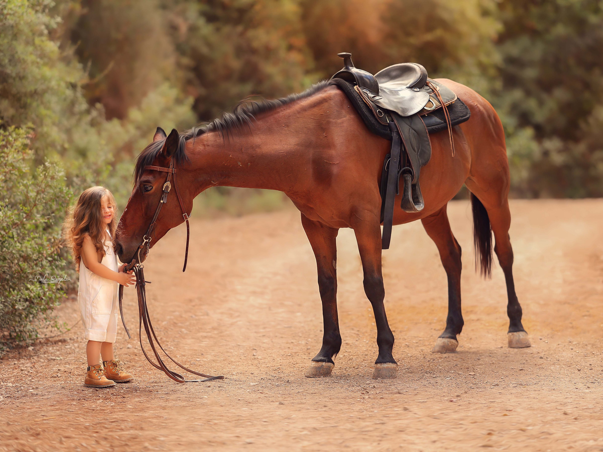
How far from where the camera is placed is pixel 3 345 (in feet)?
34.2

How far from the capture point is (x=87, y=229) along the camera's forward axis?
8.13 m

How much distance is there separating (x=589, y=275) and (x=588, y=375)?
760cm

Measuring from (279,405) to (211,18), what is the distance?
3113cm

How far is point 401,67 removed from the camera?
1029cm

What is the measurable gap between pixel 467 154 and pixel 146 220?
310 centimetres

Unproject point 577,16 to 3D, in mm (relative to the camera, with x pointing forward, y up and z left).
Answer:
(44964, 7866, -10347)

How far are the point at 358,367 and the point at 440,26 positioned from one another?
32.6m

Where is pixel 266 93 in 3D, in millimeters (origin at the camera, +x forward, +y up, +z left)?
(36938, 4087, 1091)

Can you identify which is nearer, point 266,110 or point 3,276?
point 266,110

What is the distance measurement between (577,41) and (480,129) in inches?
1424

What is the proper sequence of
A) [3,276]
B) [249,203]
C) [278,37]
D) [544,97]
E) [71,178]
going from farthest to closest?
[544,97]
[278,37]
[249,203]
[71,178]
[3,276]

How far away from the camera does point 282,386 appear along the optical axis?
8000 mm

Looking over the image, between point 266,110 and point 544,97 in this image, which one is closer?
point 266,110

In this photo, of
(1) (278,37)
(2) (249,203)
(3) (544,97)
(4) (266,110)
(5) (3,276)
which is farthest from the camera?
(3) (544,97)

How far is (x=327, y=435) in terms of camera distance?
236 inches

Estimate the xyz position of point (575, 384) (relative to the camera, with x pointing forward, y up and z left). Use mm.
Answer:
(7726, -1022, -1765)

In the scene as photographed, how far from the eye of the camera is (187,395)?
762 cm

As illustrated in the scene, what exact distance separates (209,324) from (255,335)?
1120 millimetres

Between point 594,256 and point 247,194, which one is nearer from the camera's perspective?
point 594,256

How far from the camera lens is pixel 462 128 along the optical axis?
981 cm

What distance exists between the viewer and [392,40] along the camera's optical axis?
41.2 m

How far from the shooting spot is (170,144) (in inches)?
293
